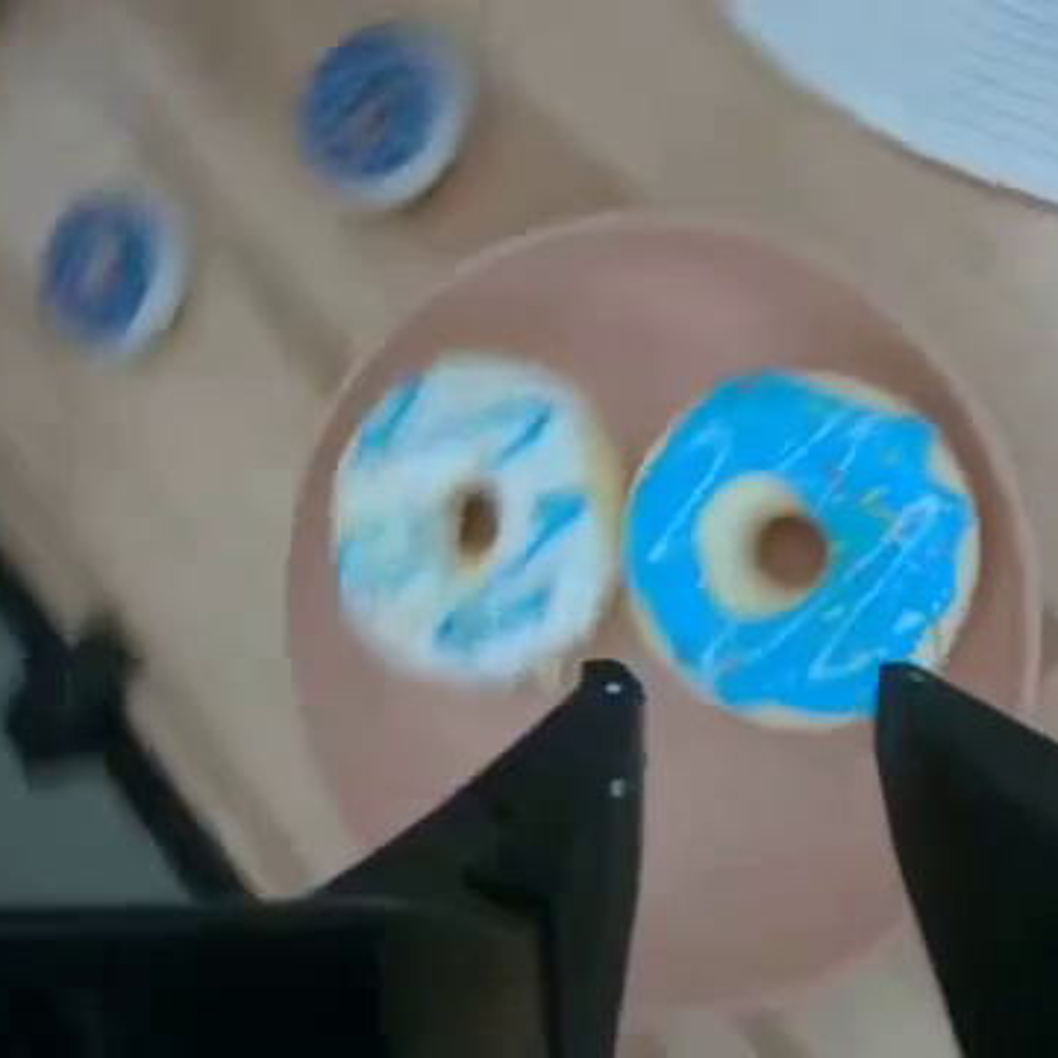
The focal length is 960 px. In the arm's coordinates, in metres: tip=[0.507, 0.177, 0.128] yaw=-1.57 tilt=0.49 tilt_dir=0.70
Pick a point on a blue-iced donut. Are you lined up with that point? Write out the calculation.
Blue-iced donut: pixel (800, 583)
Spot straight below the gripper: (864, 627)
Offset right in the picture ≈ -0.014 m
Offset up in the picture ≈ 0.009 m
Picture right, in the arm's axes = (cos(yaw), sin(yaw)) = (cos(-1.57), sin(-1.57)) = (0.001, -1.000)
Picture up, in the arm's axes = (-sin(yaw), cos(yaw)) = (1.000, 0.001)
Move = offset right × picture right + offset up × picture up = -0.014 × (0.001, -1.000) + 0.009 × (1.000, 0.001) = (0.009, 0.014) m
Goal = tip + move = (0.507, 0.177) + (0.009, 0.014) = (0.516, 0.191) m
Length of the move = √(0.009² + 0.014²) = 0.017 m
Lined up (within 0.02 m)? 0.017 < 0.02, so yes
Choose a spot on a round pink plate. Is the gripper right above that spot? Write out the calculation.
Round pink plate: pixel (762, 853)
Spot straight below the gripper: (864, 627)
Offset right in the picture ≈ -0.028 m
Offset up in the picture ≈ -0.058 m
Picture right, in the arm's axes = (cos(yaw), sin(yaw)) = (cos(-1.57), sin(-1.57)) = (0.001, -1.000)
Picture up, in the arm's axes = (-sin(yaw), cos(yaw)) = (1.000, 0.001)
Move = offset right × picture right + offset up × picture up = -0.028 × (0.001, -1.000) + (-0.058) × (1.000, 0.001) = (-0.058, 0.028) m
Goal = tip + move = (0.507, 0.177) + (-0.058, 0.028) = (0.449, 0.205) m
Length of the move = √((-0.058)² + 0.028²) = 0.064 m
Lined up (within 0.02 m)? 0.064 ≥ 0.02, so no
